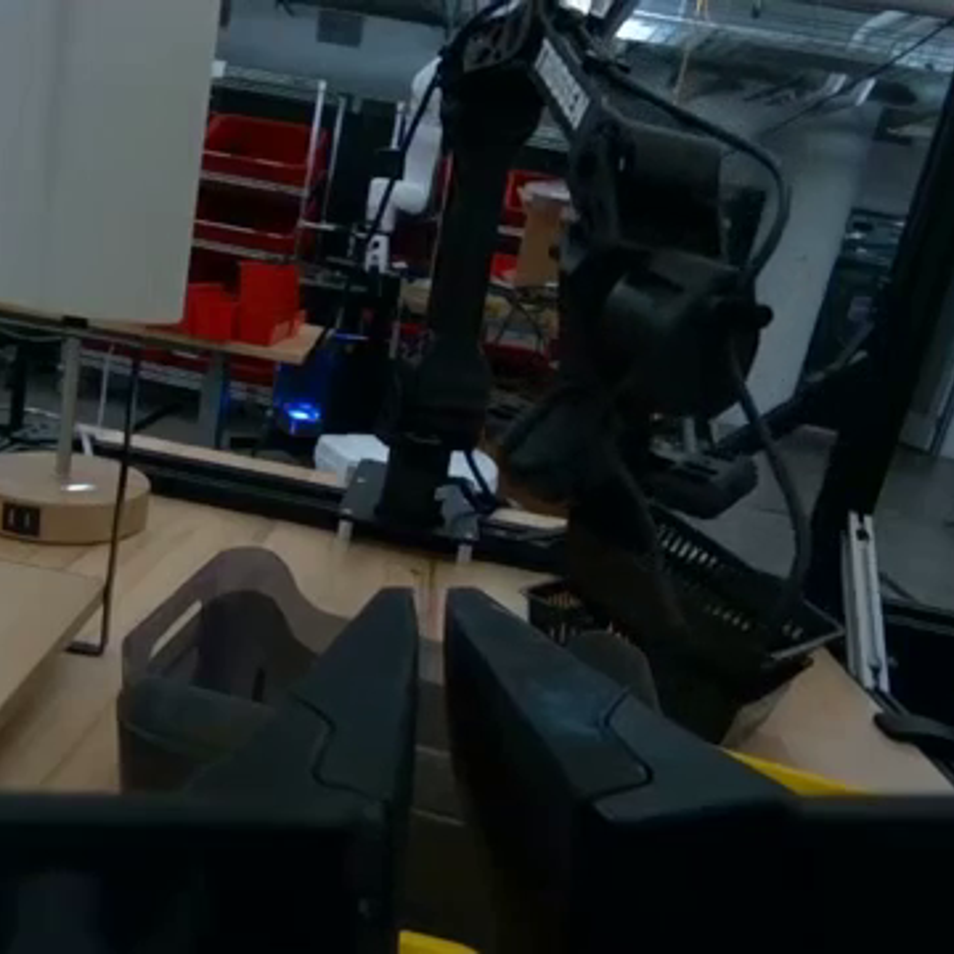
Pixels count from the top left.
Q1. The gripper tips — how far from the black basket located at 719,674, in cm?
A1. approximately 44.1 centimetres

